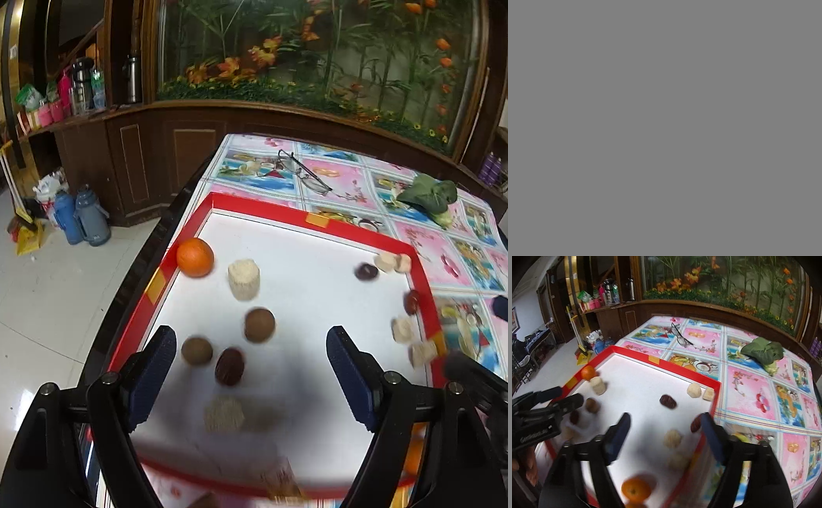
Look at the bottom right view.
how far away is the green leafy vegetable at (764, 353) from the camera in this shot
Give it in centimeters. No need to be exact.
In this image, the depth of the green leafy vegetable at (764, 353) is roughly 22 cm.
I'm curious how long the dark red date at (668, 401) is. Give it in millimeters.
From one end to the other, the dark red date at (668, 401) is roughly 27 mm.
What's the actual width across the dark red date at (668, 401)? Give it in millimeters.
Measured across, the dark red date at (668, 401) comes to 17 mm.
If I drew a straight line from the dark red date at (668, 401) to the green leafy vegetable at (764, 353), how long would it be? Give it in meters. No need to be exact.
The dark red date at (668, 401) and the green leafy vegetable at (764, 353) sit about 0.27 m from each other.
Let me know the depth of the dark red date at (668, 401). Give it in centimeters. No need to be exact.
Looking through the camera, the dark red date at (668, 401) is about 17 cm away.
